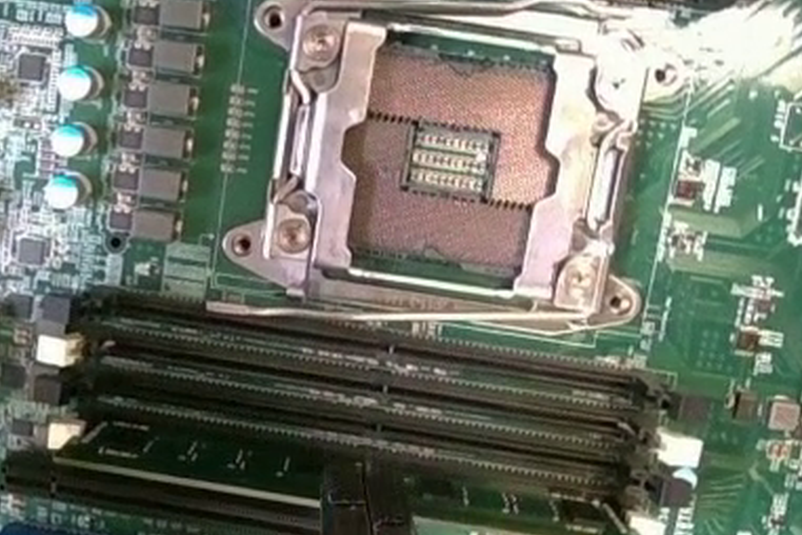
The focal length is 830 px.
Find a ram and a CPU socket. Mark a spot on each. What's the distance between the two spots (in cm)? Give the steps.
Ram: at (241, 460), depth ≈ 19.7 cm
CPU socket: at (451, 159), depth ≈ 20.0 cm
Gap in the image plane ≈ 8.8 cm
Depth gap = 20.0 − 19.7 = 0.3 cm
Distance = √(gap in the image plane² + depth gap²) = √(8.8² + 0.3²) = 8.8 cm
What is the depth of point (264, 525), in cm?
20.9
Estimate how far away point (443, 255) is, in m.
0.201
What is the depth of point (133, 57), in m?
0.203
